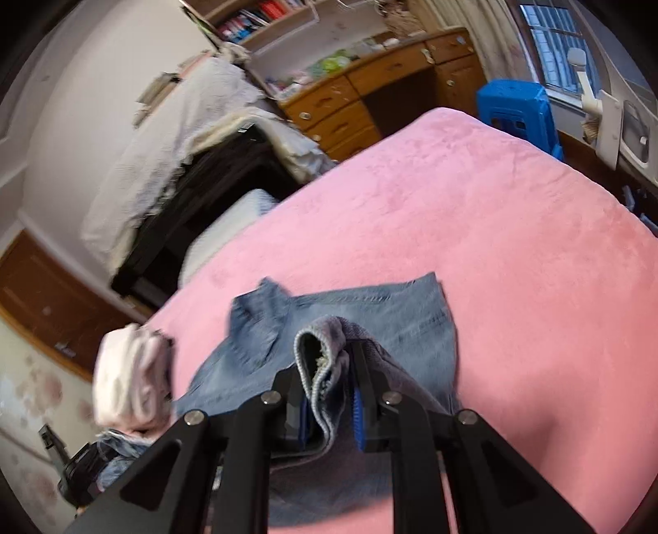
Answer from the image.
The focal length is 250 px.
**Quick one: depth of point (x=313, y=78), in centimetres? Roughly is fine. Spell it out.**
One hundred nineteen centimetres

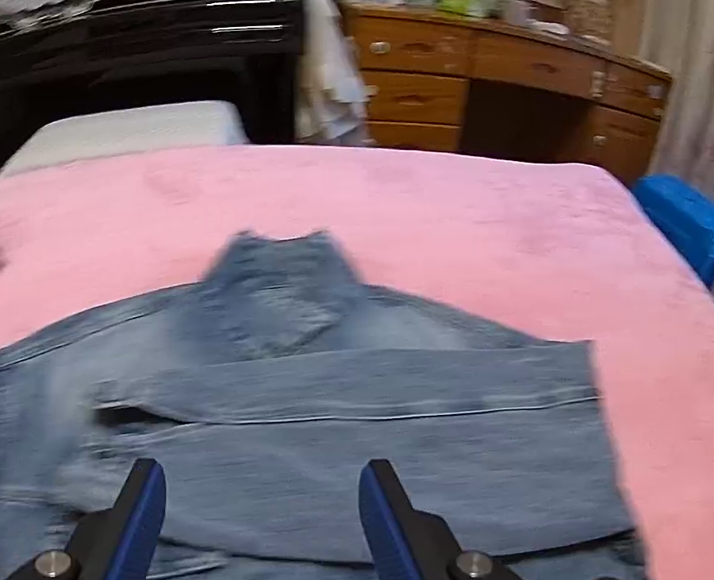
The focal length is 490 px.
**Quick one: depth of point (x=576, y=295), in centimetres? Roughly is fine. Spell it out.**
Fifty-three centimetres

